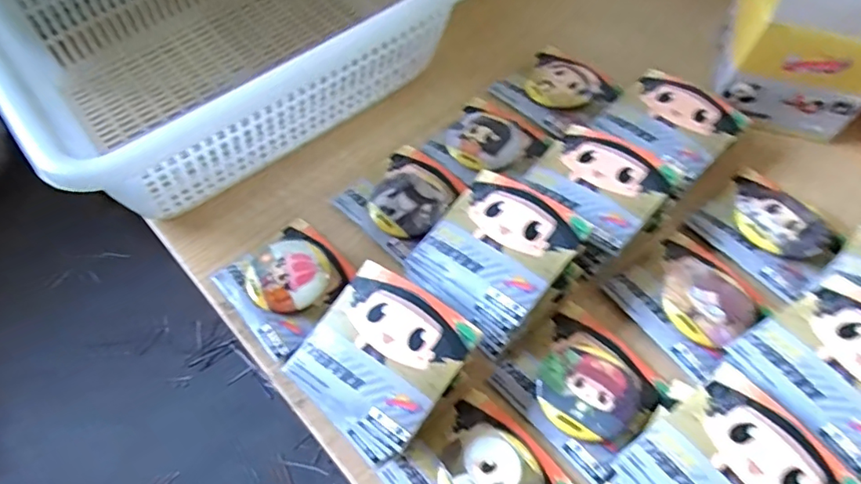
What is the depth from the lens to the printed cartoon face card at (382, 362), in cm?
32.6
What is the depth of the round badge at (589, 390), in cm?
32.7
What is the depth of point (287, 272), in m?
0.37
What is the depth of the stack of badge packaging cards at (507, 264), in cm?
35.7
